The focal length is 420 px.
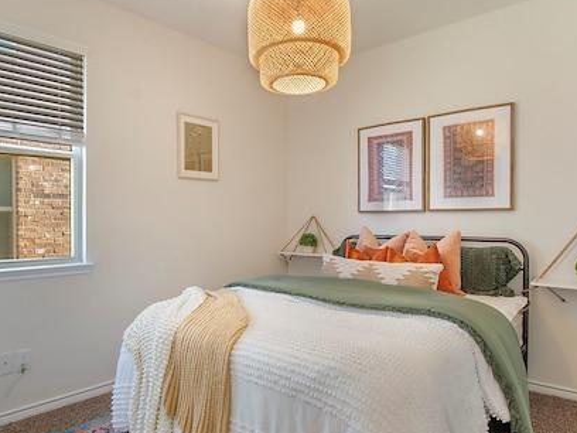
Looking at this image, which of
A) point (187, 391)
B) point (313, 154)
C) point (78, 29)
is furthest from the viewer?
point (313, 154)

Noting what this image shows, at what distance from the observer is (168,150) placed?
3071mm

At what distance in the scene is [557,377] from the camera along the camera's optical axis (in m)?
2.74

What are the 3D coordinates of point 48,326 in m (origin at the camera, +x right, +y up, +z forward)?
(-1.45, -0.66, 2.43)

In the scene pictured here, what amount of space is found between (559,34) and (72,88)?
3106 mm

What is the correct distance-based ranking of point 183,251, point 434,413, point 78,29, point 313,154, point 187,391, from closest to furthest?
point 434,413, point 187,391, point 78,29, point 183,251, point 313,154

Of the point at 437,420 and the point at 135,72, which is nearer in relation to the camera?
the point at 437,420

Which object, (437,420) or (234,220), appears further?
(234,220)

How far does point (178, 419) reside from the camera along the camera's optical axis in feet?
5.48

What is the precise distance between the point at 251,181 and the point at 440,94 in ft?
5.55

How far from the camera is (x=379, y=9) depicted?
9.59 ft

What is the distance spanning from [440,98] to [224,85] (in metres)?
1.74

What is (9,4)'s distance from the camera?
2.31m

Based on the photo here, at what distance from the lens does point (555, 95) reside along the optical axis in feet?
9.09

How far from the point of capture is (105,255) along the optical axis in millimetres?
2698

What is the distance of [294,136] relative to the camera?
162 inches

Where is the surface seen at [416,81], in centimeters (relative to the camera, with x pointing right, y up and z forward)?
(100, 106, 335)

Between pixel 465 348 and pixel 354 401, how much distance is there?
2.08 feet

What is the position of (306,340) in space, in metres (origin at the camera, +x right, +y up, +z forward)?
(0.06, -0.46, 1.54)

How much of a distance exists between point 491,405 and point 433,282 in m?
0.93

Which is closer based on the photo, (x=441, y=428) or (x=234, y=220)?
(x=441, y=428)

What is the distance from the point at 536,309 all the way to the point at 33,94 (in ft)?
11.2

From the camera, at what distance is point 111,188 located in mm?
2723
